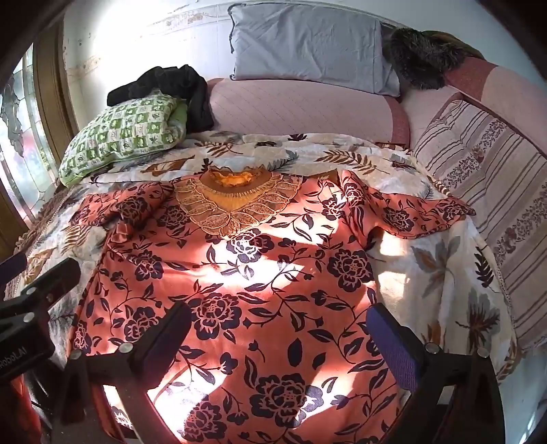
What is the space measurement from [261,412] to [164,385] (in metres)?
0.120

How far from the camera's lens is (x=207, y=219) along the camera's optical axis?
374 millimetres

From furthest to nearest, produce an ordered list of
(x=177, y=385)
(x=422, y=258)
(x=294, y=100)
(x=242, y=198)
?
1. (x=294, y=100)
2. (x=242, y=198)
3. (x=422, y=258)
4. (x=177, y=385)

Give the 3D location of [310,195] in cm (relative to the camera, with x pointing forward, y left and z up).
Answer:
(42.7, -6.8, 9.3)

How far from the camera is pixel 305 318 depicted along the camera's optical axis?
0.251m

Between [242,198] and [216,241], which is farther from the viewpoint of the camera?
[242,198]

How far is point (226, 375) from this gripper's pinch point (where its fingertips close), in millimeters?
150

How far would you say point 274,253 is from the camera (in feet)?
1.055

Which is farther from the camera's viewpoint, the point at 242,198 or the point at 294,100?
the point at 294,100

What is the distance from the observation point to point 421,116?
1.810ft

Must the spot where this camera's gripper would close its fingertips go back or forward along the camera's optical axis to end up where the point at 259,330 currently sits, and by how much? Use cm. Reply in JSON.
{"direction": "forward", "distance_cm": 10.7}

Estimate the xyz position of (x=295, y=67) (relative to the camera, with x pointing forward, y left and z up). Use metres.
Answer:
(0.547, -0.064, 0.603)

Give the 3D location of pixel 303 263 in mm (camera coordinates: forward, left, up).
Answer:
(307, -38, -33)

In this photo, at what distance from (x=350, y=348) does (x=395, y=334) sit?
178mm

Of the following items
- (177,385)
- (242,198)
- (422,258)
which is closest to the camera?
(177,385)

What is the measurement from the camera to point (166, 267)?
0.280 m

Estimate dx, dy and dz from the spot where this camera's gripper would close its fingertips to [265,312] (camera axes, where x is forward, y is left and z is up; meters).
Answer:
(0.122, 0.017, -0.053)

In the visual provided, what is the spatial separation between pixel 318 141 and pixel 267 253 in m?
0.437

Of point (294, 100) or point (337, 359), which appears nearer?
point (337, 359)

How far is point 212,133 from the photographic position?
23.11 inches

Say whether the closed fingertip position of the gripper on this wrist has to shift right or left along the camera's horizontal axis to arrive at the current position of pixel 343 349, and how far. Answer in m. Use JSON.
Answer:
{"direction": "right", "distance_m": 0.080}

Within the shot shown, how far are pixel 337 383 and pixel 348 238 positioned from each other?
0.750 ft

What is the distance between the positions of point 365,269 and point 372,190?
0.729ft

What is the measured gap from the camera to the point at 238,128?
592 mm

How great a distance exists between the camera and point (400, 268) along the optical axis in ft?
1.017

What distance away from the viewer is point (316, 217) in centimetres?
37.9

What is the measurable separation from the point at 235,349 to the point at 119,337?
0.174m
